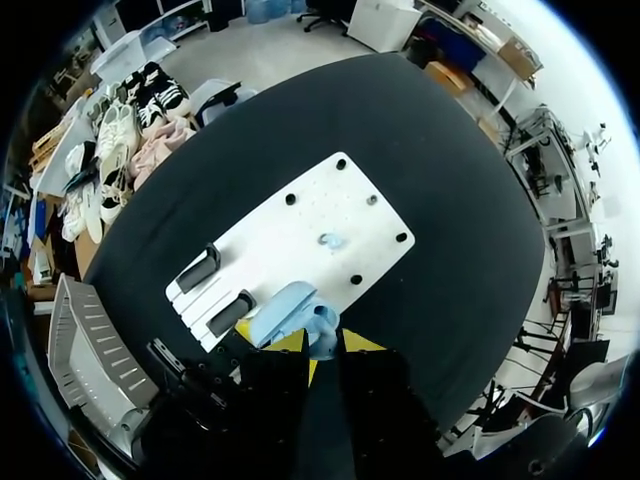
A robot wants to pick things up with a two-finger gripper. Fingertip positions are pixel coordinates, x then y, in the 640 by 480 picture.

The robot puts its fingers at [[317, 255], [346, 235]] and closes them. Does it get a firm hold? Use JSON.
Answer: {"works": false, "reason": "blocked"}

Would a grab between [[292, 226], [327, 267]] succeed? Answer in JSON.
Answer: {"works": false, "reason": "misses"}

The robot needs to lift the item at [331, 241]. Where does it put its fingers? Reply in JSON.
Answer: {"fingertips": [[311, 220], [346, 262]]}

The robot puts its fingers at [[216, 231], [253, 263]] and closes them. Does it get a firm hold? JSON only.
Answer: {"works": false, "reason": "slips"}

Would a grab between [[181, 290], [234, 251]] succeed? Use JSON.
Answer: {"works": true}

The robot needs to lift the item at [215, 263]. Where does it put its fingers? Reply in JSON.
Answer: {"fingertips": [[195, 255], [215, 285]]}

